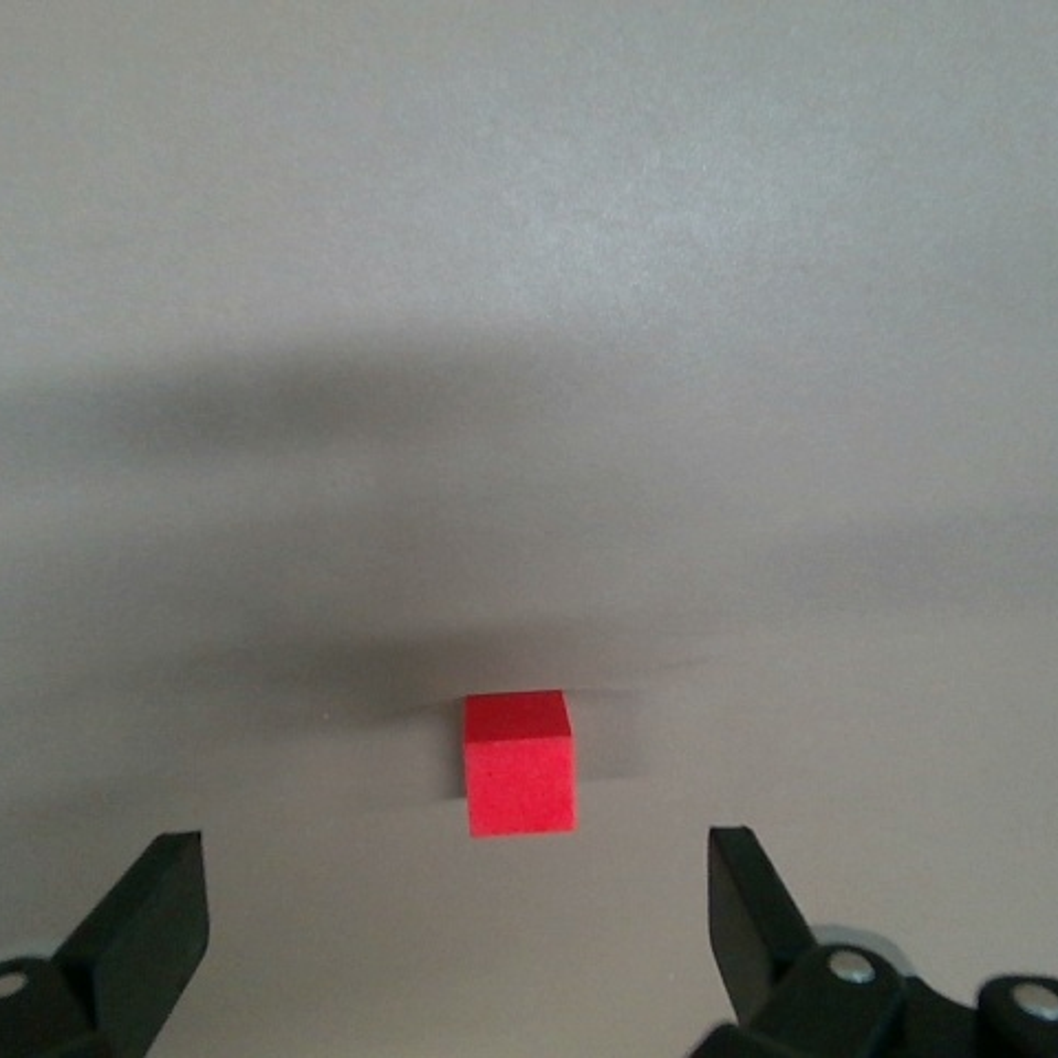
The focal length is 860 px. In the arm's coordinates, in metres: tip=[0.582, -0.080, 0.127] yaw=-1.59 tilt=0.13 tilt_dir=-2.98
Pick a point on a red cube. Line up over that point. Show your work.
Red cube: at (521, 792)
Where the gripper would land: (469, 612)
Offset right in the picture ≈ 0.016 m
Offset up in the picture ≈ -0.050 m
Picture right, in the arm's axes = (cos(yaw), sin(yaw)) = (cos(-1.59), sin(-1.59)) = (-0.019, -1.000)
Picture up, in the arm's axes = (-sin(yaw), cos(yaw)) = (1.000, -0.019)
Move = offset right · picture right + offset up · picture up = 0.016 · (-0.019, -1.000) + (-0.050) · (1.000, -0.019) = (-0.050, -0.015) m
Goal = tip + move = (0.582, -0.080) + (-0.050, -0.015) = (0.532, -0.095) m
Distance to move = √((-0.050)² + (-0.015)²) = 0.052 m
Lined up before the move (within 0.02 m)? 0.052 ≥ 0.02, so no
